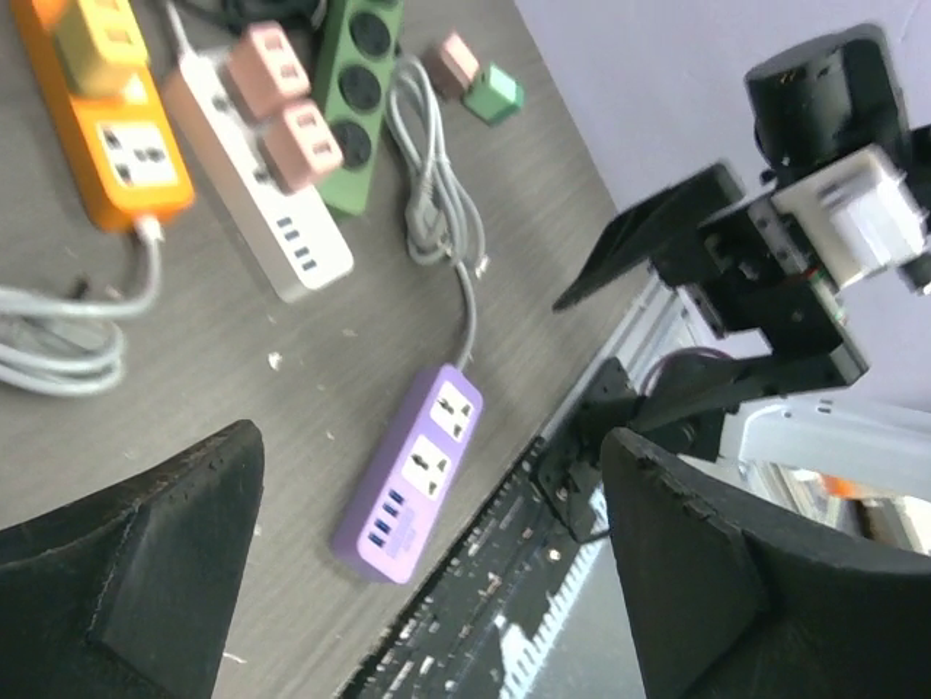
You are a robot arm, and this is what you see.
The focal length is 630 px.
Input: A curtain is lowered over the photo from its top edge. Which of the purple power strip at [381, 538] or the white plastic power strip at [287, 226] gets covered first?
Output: the white plastic power strip
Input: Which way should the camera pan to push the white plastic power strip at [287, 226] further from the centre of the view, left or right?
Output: right
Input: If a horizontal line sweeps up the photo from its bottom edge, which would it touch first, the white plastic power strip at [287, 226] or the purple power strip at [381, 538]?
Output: the purple power strip
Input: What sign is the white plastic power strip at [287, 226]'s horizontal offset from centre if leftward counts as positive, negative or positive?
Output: positive
